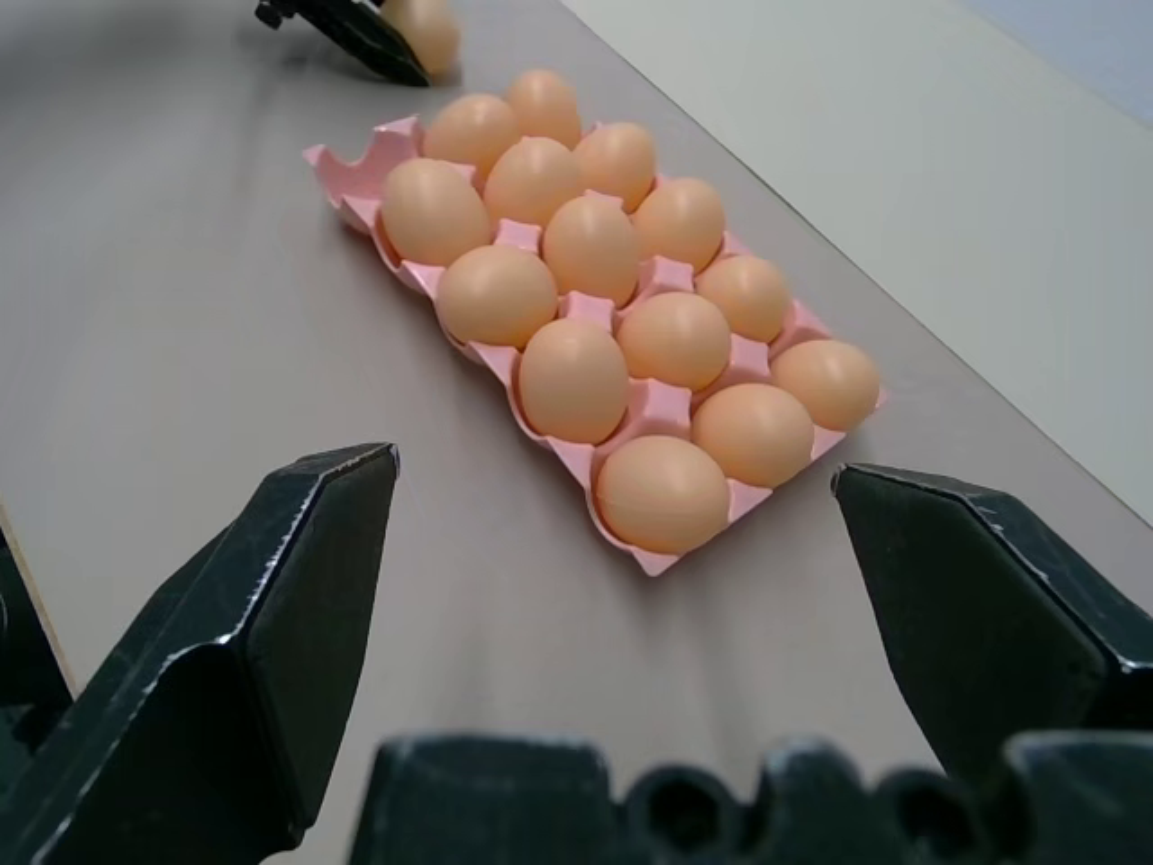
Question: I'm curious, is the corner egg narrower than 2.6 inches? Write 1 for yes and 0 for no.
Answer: 1

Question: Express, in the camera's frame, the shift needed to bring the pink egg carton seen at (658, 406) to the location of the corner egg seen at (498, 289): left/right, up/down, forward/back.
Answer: 2.2 inches to the left, 1.6 inches up, 0.0 inches back

